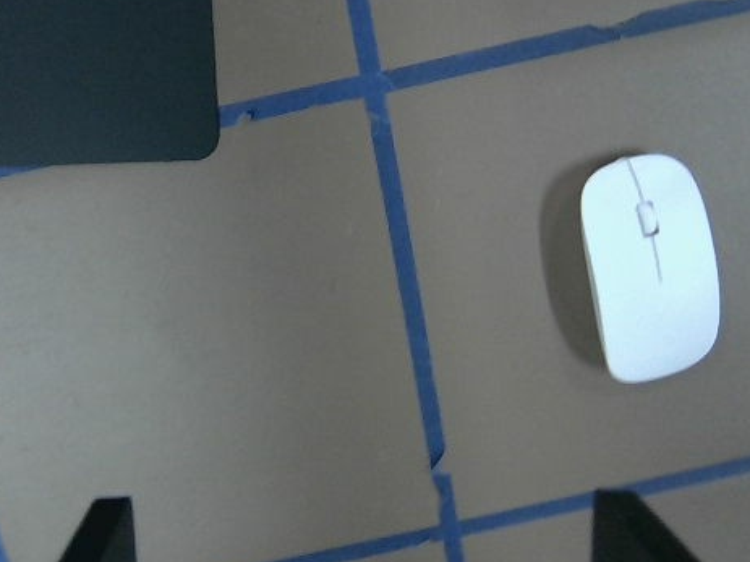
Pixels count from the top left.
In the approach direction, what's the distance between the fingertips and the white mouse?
19.2 centimeters

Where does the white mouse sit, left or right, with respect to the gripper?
right

